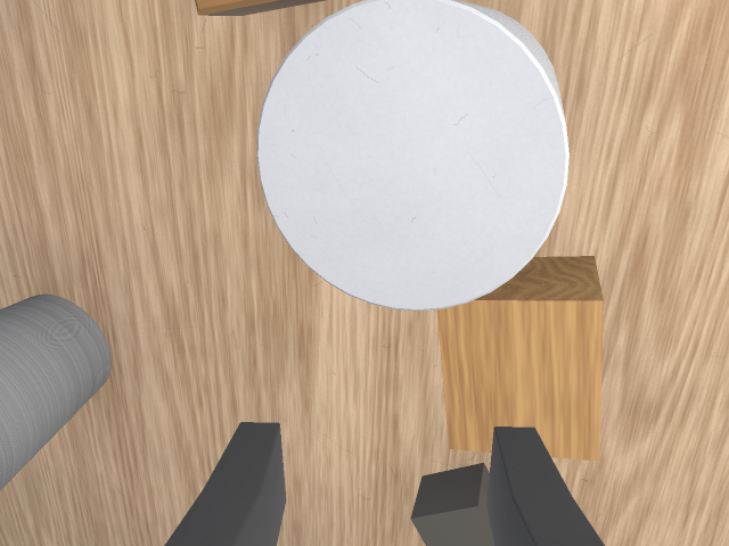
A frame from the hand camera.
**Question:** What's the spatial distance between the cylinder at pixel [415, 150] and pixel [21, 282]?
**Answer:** Just about 206 mm.

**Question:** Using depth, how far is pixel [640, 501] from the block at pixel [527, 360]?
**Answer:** Roughly 88 mm in a straight line.

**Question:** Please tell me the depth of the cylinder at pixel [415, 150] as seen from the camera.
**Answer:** Roughly 109 mm.

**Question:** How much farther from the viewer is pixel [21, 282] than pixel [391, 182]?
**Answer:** Close to 133 mm.

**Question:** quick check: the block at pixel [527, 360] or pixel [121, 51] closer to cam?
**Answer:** The block at pixel [527, 360] is nearer.

